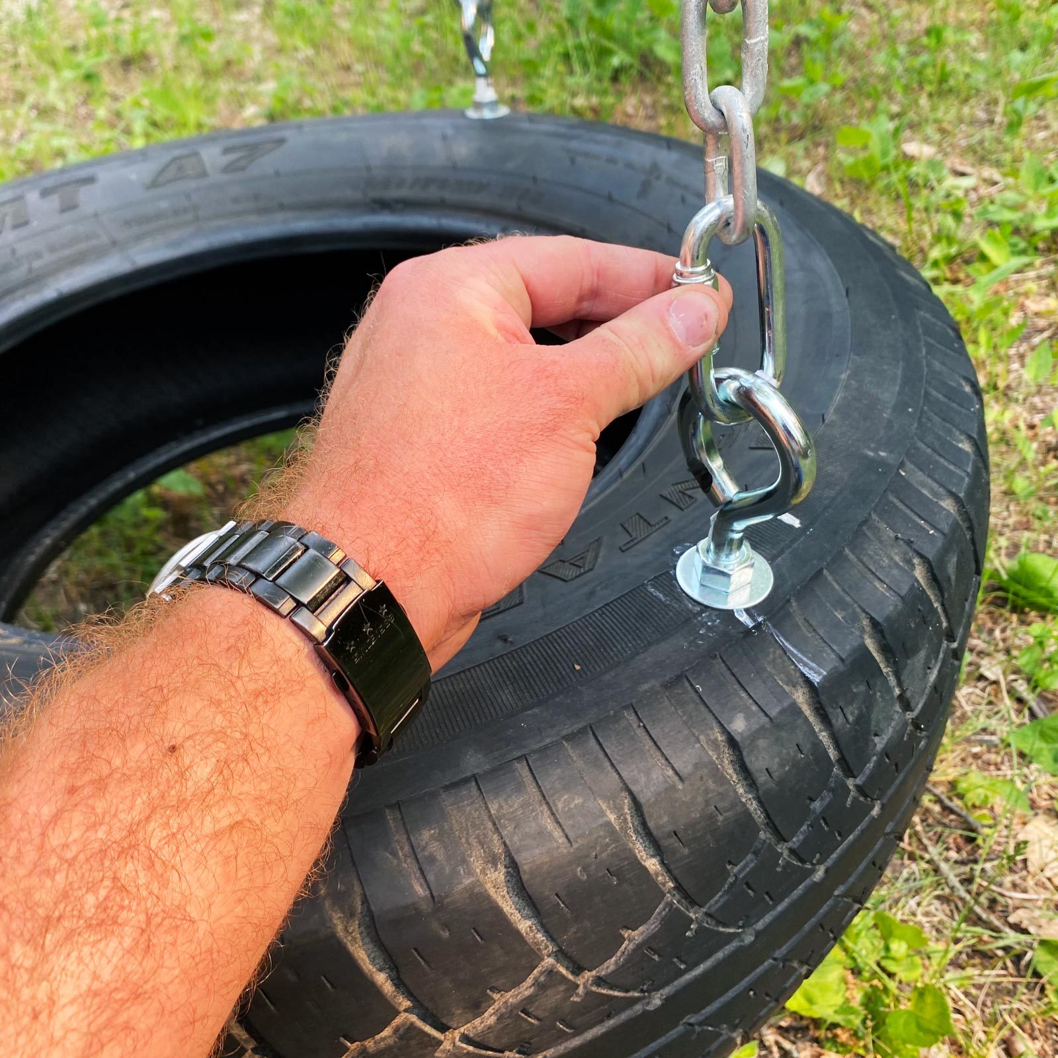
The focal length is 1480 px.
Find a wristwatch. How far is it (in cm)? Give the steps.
Pixel: (322, 616)
Edges: (216, 529), (423, 703)
Apparent span = √((423 - 216)² + (703 - 529)²) = 270 px
Physical span ≈ 6.3 cm
Distance = focal length × physical span / apparent span = 1480 × 6.3 / 270 = 34.5 cm
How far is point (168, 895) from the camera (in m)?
0.312
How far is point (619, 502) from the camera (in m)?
0.415
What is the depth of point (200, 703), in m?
0.332
